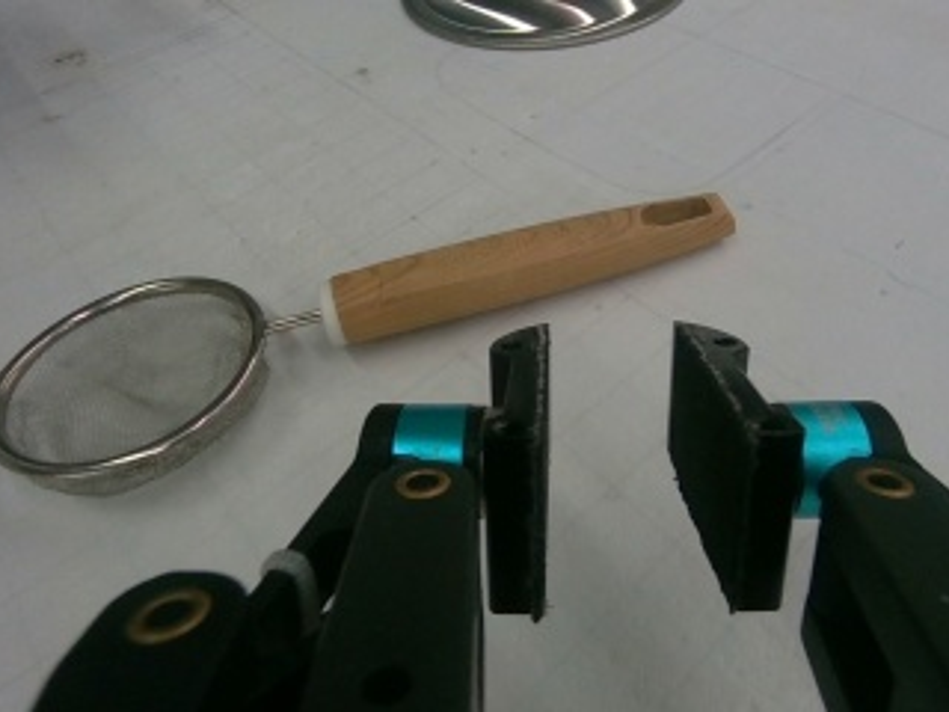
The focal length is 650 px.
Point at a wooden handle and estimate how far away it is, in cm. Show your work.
Position in the image: (470, 277)
Opposite edges: (335, 311), (726, 213)
Apparent size = sqrt((726 - 335)^2 + (311 - 213)^2) = 403 px
Real size: about 11.6 cm
Distance = focal length * real size / apparent size = 650 * 11.6 / 403 = 18.7 cm
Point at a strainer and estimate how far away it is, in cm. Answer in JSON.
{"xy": [131, 381], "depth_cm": 18.6}
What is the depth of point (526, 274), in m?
0.18
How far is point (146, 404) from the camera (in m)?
0.18
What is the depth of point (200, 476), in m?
0.17
